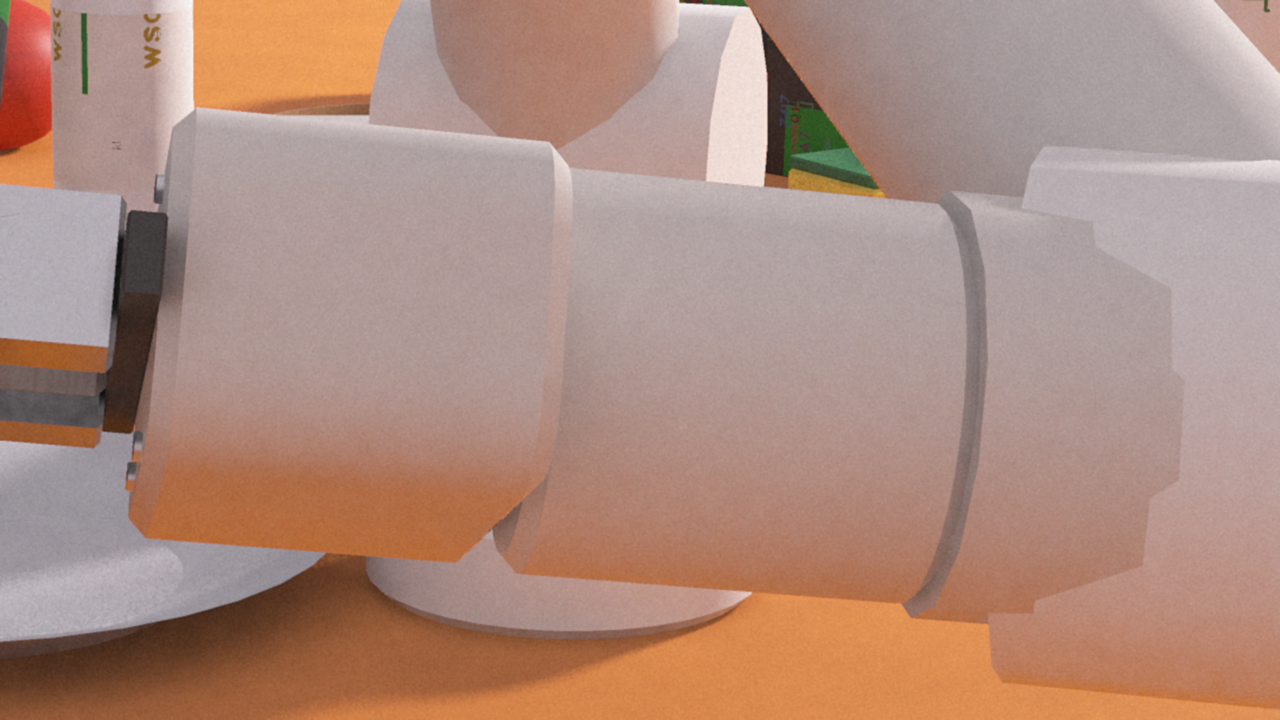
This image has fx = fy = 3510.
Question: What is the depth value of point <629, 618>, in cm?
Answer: about 105.3 cm

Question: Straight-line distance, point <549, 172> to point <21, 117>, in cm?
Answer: about 123.9 cm

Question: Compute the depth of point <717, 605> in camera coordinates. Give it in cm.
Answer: about 107.1 cm

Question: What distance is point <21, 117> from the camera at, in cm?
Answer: about 174.0 cm

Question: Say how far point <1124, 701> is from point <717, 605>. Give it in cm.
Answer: about 13.2 cm

